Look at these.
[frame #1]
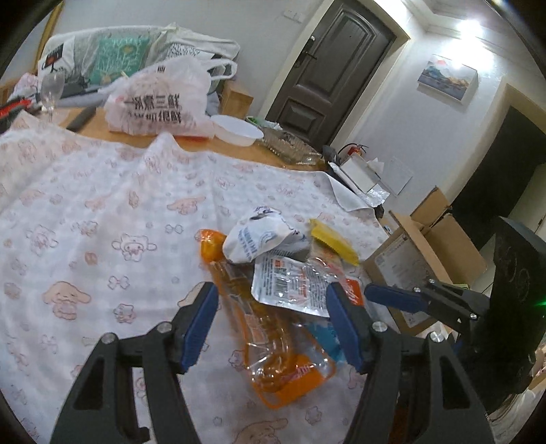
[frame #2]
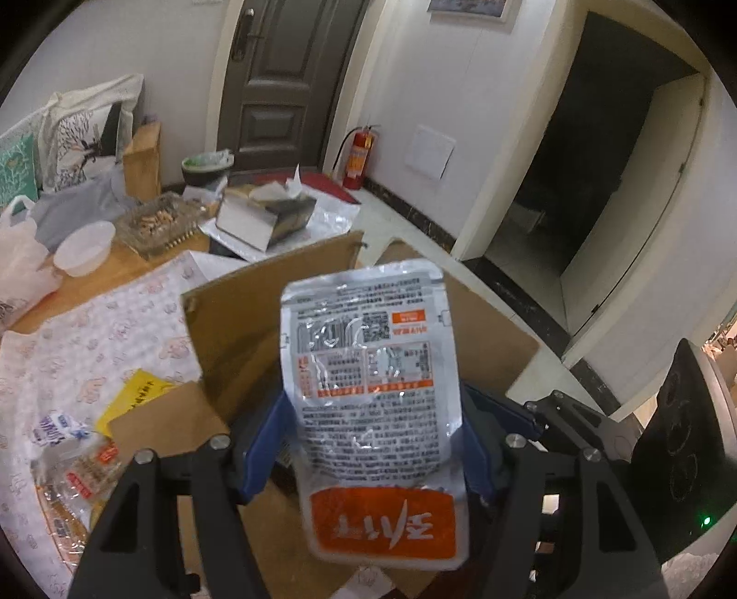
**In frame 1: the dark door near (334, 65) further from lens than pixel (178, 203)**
Yes.

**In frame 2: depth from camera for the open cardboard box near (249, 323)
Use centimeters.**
Roughly 16.9 centimetres.

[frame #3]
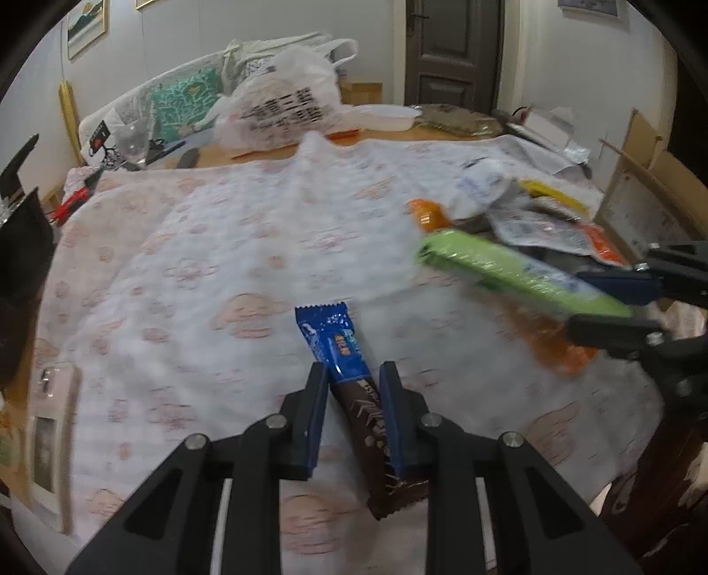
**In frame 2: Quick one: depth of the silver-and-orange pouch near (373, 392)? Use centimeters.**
Roughly 10.0 centimetres.

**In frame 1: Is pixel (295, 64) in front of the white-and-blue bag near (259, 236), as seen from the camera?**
No.

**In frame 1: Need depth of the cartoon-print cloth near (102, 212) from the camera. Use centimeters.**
Roughly 15.8 centimetres.

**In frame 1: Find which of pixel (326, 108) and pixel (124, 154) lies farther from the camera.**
Pixel (326, 108).

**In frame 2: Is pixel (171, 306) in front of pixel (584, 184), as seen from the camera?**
Yes.

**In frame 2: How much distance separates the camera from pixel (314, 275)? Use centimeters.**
Roughly 18.8 centimetres.

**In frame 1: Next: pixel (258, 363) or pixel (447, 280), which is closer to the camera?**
Pixel (258, 363).

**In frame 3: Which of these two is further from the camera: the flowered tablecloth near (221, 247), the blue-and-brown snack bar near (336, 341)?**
The flowered tablecloth.

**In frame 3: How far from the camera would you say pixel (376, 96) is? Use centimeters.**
Roughly 81.6 centimetres.

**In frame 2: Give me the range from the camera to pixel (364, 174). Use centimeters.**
Roughly 193.2 centimetres.

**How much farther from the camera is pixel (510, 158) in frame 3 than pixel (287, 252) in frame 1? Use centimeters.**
14.8 centimetres.

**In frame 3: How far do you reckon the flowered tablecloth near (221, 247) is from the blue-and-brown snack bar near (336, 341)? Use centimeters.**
Roughly 14.7 centimetres.

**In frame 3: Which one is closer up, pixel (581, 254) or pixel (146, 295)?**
Pixel (581, 254).

